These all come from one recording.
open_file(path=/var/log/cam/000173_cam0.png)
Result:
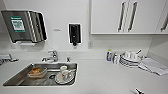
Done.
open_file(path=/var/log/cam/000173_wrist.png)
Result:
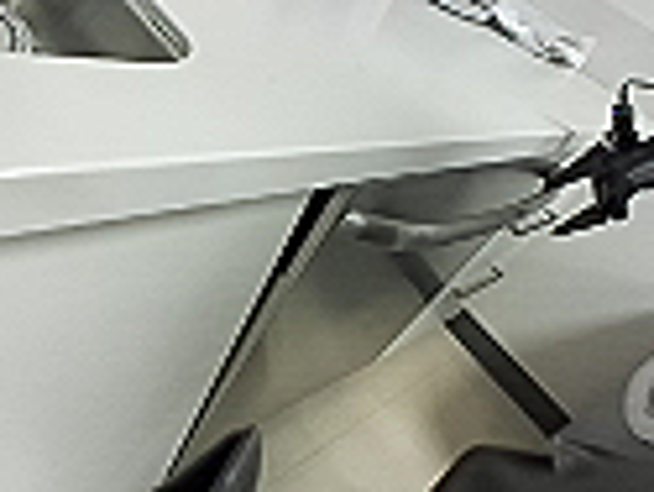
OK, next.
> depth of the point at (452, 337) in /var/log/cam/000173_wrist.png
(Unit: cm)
I'd say 168.1 centimeters.
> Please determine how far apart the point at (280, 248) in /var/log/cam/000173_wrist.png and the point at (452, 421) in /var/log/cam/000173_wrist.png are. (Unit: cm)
Close to 114.5 centimeters.
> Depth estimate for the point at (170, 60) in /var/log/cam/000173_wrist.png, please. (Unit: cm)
The point at (170, 60) in /var/log/cam/000173_wrist.png sits about 38.2 centimeters away.
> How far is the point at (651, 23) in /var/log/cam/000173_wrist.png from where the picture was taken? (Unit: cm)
It's roughly 112.4 centimeters from the lens.
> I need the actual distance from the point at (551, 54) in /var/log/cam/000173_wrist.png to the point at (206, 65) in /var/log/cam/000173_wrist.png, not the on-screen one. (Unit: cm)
Around 102.3 centimeters.
